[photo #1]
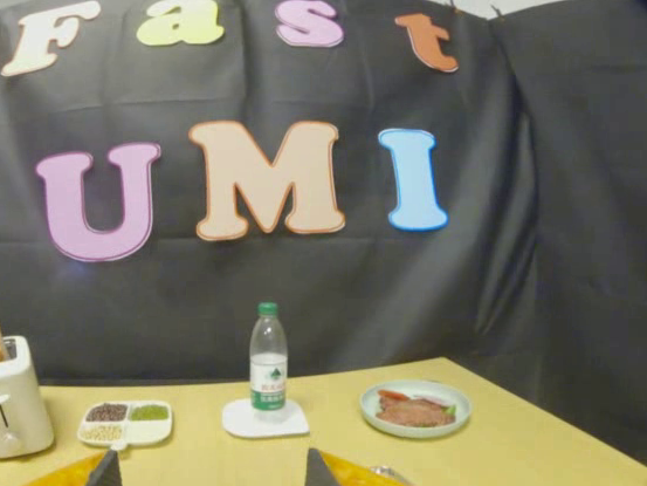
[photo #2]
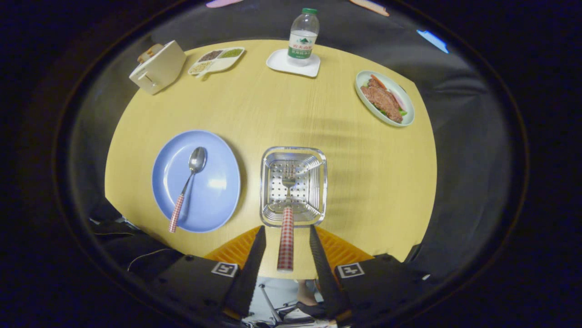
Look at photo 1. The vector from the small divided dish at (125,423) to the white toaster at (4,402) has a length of 20.8 centimeters.
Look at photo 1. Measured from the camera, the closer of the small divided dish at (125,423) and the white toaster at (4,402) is the white toaster.
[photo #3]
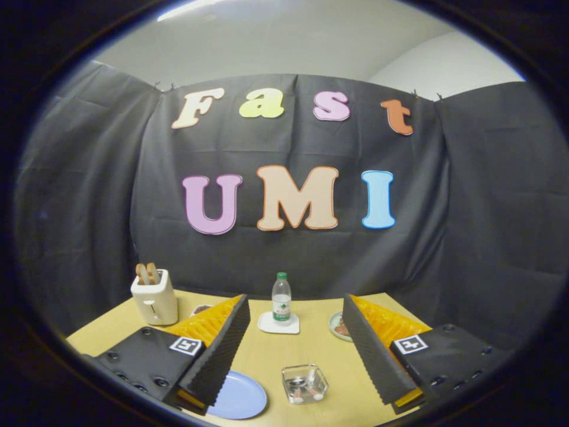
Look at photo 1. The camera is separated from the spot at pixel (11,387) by 35.8 centimeters.
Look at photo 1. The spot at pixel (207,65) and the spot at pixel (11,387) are 88.1 centimeters apart.
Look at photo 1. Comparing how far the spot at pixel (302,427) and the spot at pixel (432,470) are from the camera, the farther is the spot at pixel (302,427).
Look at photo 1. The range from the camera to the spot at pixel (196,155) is 81.1 centimeters.
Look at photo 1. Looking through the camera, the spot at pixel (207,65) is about 82.0 centimeters away.
